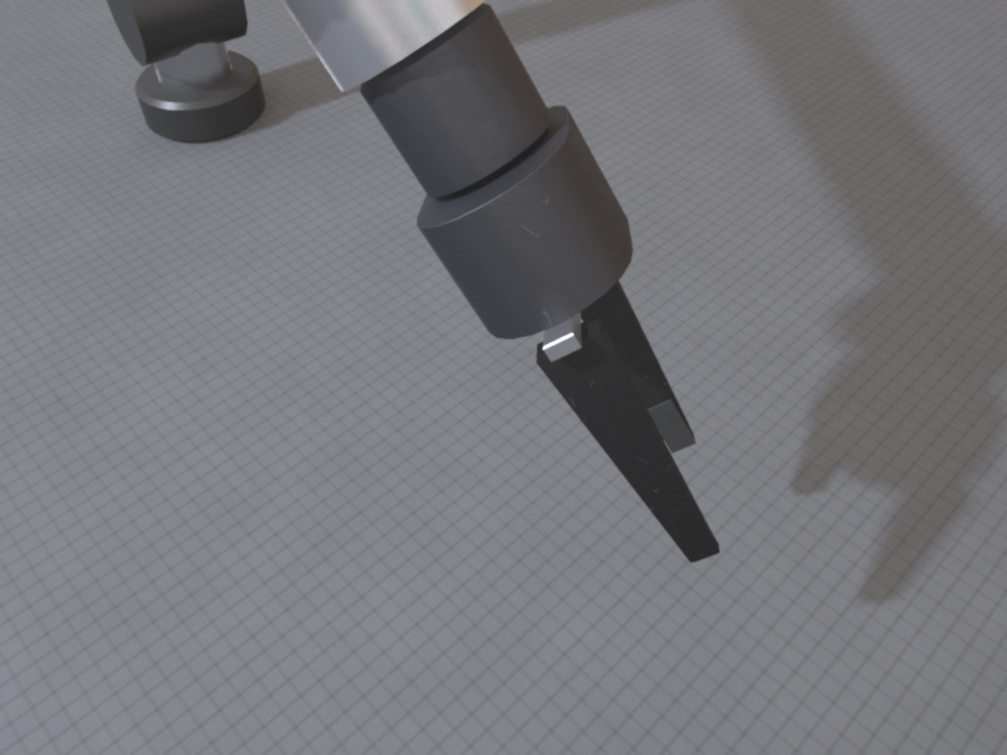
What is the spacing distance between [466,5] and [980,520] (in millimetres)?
366

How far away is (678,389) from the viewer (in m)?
0.493

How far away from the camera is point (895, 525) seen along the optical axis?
0.430 meters

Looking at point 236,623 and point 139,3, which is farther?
point 139,3

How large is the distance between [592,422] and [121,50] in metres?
0.711

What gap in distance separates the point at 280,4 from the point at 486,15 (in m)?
0.694

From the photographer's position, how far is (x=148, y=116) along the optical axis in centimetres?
66.8

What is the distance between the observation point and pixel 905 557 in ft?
1.368

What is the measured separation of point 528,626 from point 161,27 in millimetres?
497

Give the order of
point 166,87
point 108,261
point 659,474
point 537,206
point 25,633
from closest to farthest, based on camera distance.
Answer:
point 537,206 → point 659,474 → point 25,633 → point 108,261 → point 166,87

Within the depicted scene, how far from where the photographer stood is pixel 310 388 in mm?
495

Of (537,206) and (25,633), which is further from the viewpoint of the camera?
(25,633)

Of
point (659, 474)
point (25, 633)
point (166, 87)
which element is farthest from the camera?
point (166, 87)

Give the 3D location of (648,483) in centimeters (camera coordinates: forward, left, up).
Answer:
(29.1, -5.0, -3.6)

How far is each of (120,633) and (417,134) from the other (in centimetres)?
28.2

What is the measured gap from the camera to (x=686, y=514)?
0.299 meters

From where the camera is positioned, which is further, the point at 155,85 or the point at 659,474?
the point at 155,85

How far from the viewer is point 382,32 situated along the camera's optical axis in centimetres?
23.1

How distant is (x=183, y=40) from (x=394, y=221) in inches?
8.32

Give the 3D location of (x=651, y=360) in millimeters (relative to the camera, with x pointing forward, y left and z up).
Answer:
(351, -61, 7)

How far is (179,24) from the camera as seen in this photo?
61.3 cm

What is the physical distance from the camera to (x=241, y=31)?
654 millimetres

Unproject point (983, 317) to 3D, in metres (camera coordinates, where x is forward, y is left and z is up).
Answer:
(0.534, -0.303, 0.038)
